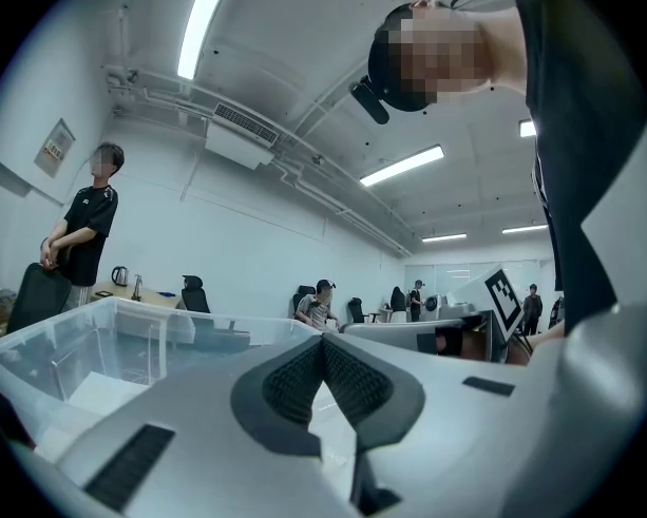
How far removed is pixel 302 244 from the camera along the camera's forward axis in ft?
9.883

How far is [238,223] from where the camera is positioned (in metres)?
2.251

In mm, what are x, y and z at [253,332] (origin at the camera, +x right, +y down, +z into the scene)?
(-246, 264, 510)

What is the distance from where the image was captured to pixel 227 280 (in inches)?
83.29

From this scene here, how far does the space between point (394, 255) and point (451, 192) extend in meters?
2.904

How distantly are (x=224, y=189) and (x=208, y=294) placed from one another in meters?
1.599

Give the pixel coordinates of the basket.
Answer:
(79,350)

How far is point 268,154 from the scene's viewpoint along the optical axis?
6.316 ft

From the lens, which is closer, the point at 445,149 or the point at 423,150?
the point at 423,150

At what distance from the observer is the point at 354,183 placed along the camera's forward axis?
10.586ft

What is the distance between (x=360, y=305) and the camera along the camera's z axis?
362.3cm

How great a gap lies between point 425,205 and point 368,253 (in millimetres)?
2146

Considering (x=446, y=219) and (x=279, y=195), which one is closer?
(x=279, y=195)

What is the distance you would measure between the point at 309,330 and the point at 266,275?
85.21 inches

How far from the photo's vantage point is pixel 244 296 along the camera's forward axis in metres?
2.262

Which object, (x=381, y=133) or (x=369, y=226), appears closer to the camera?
(x=381, y=133)

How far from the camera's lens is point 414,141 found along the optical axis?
2.115 m

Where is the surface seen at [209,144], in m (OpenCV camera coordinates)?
(-1.607, -1.622, 1.647)
